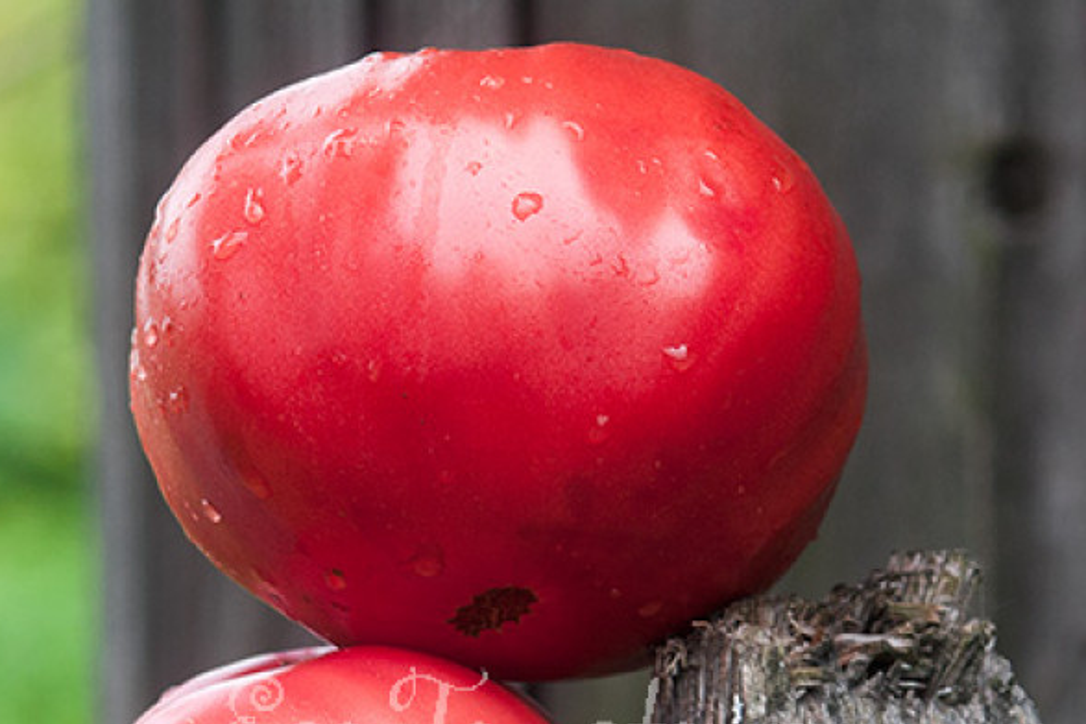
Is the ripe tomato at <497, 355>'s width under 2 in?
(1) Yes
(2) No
(2)
